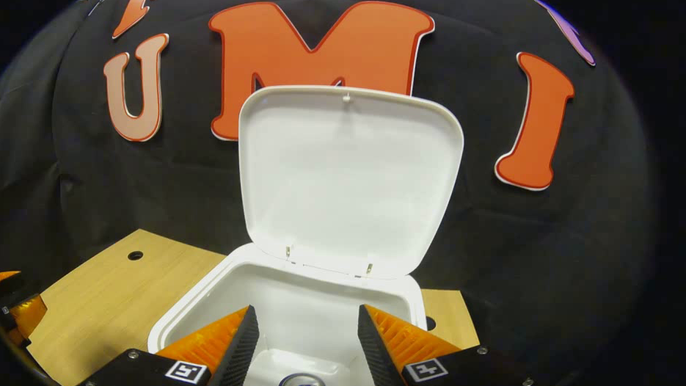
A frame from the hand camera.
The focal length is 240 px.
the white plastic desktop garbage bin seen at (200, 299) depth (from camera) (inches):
6.0
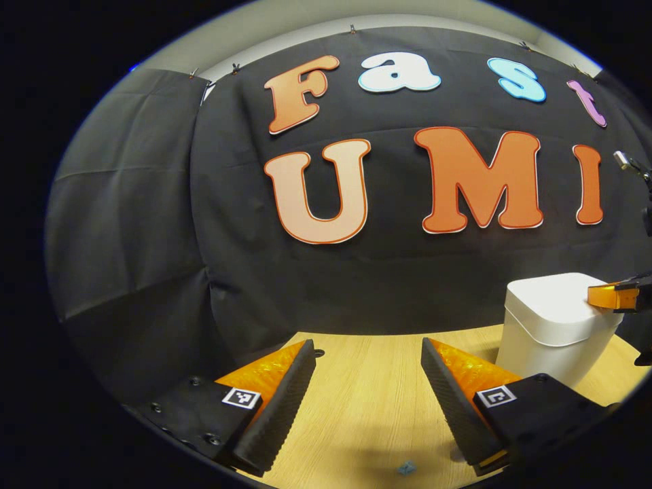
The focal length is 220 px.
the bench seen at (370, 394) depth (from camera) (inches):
15.8
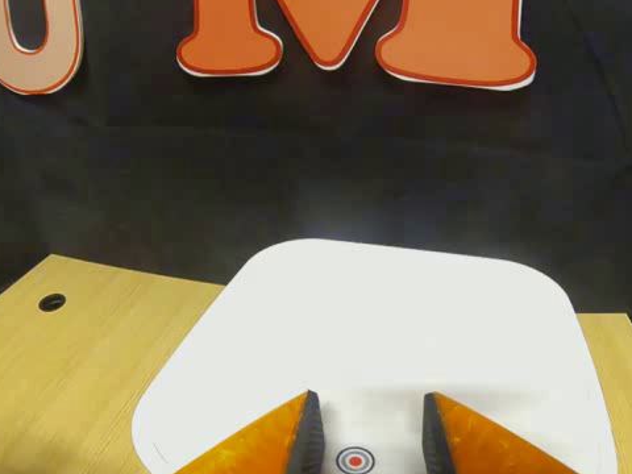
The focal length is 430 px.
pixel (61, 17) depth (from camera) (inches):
14.2
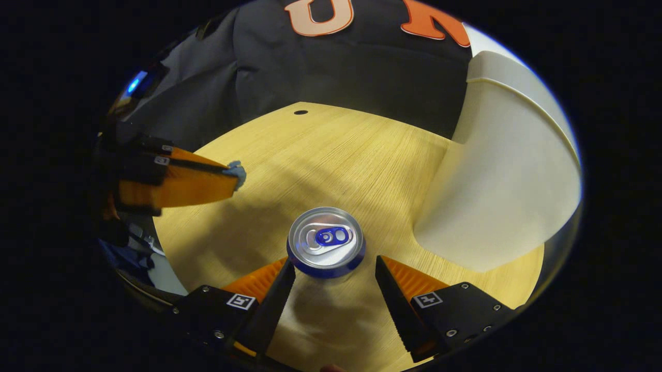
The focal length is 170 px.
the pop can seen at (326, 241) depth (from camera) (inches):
4.5
